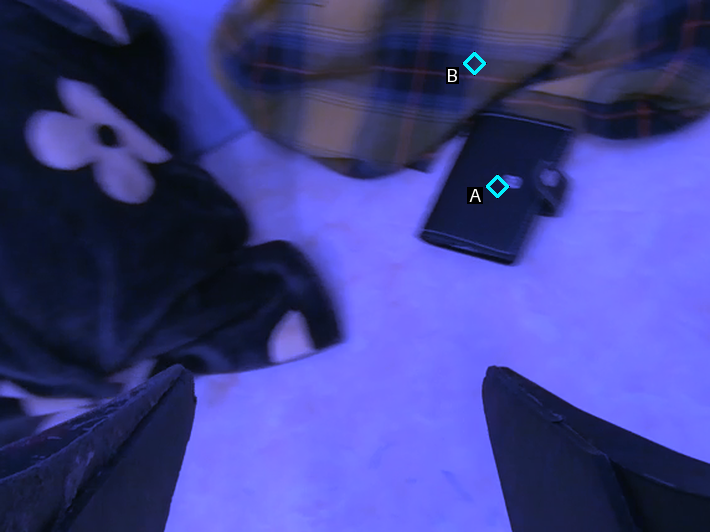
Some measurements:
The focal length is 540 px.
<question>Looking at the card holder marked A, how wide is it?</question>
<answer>8.0 cm.</answer>
